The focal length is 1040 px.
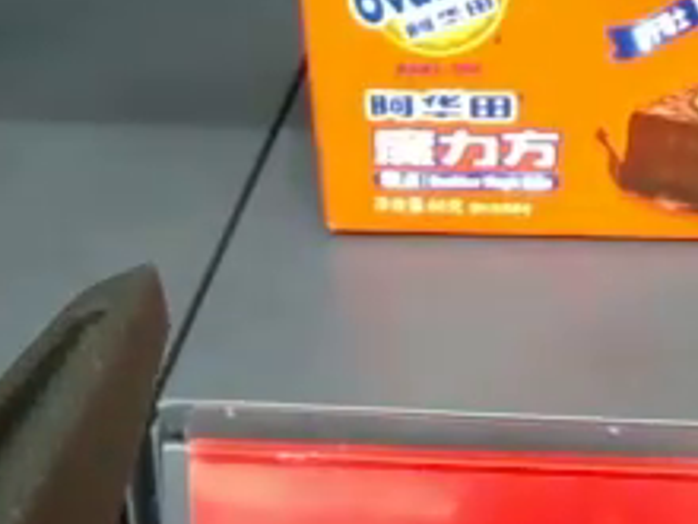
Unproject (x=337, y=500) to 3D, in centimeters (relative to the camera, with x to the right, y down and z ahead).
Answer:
(-0.2, 5.5, 24.0)

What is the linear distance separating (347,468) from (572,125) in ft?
0.360

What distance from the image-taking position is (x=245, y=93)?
1.245 feet

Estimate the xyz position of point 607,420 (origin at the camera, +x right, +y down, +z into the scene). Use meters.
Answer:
(0.060, 0.037, 0.233)

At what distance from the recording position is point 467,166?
0.284m

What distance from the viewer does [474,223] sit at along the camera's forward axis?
0.969 ft

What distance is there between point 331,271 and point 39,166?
11.3cm

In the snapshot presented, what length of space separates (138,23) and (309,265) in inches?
7.21

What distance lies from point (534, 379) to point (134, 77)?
8.33 inches

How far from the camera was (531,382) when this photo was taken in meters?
0.245

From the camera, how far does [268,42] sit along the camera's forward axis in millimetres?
413

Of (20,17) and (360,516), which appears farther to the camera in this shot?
(20,17)

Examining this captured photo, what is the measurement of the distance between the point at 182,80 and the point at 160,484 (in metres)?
0.184

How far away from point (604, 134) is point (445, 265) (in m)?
0.056

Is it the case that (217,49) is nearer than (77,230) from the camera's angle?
No

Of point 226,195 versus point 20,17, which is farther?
point 20,17

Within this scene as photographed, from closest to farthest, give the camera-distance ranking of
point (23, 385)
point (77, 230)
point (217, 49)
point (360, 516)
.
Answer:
point (23, 385), point (360, 516), point (77, 230), point (217, 49)

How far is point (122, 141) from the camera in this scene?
357 millimetres

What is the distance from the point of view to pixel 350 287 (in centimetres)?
28.2

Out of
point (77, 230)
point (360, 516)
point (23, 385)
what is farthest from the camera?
point (77, 230)

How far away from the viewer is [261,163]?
13.43 inches

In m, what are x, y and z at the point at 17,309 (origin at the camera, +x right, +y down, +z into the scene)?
(-0.085, 0.013, 0.286)

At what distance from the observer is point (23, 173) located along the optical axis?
0.343m
